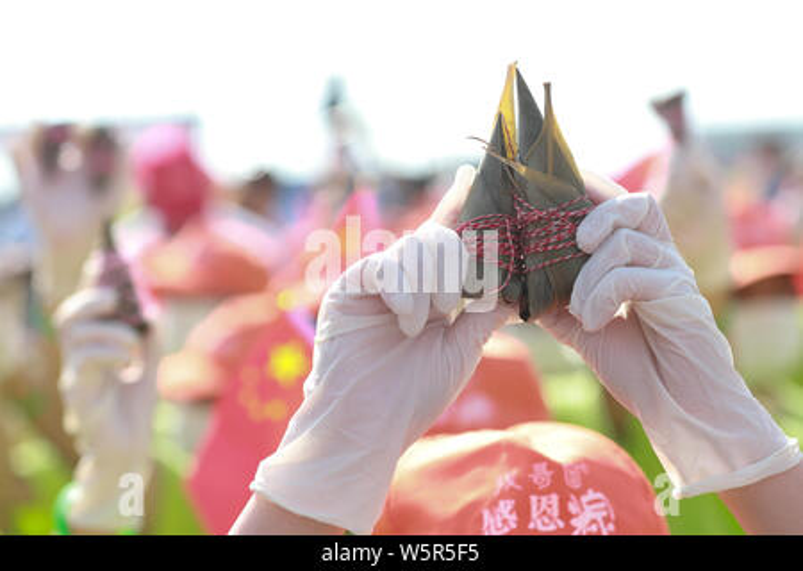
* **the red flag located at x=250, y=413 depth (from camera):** 1.120 metres.
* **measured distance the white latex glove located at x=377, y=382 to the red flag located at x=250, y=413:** 0.457 metres.
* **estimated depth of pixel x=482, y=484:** 0.773 metres.
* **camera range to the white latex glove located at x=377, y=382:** 0.680 metres.
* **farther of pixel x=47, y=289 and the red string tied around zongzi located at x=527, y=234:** Pixel x=47, y=289.
